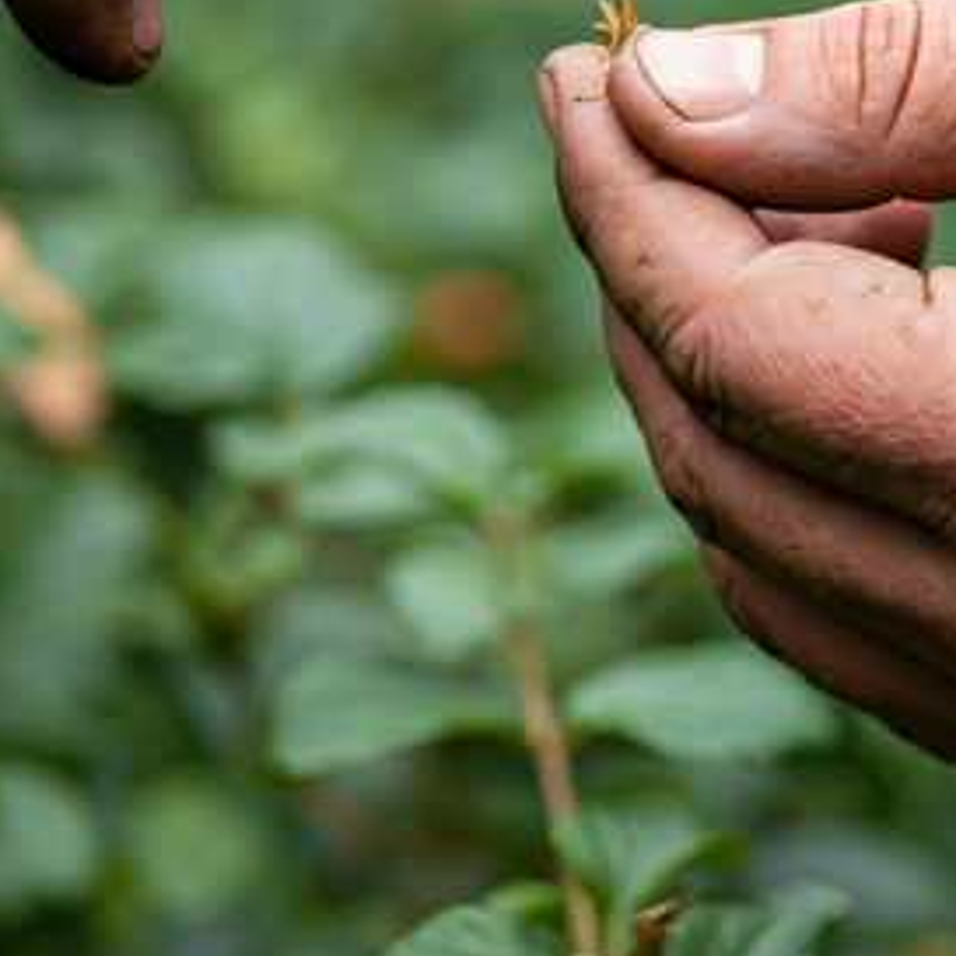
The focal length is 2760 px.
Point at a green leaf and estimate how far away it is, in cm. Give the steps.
Location: (376, 456)
Edge pixels: (218, 463), (506, 453)
Size in pixels = √((506 − 218)² + (463 − 453)²) = 288 px
True size ≈ 3.7 cm
Depth = focal length × true size / size in pixels = 2760 × 3.7 / 288 = 35.5 cm
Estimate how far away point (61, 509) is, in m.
0.373
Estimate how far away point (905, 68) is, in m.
0.313
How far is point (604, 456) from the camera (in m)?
0.355
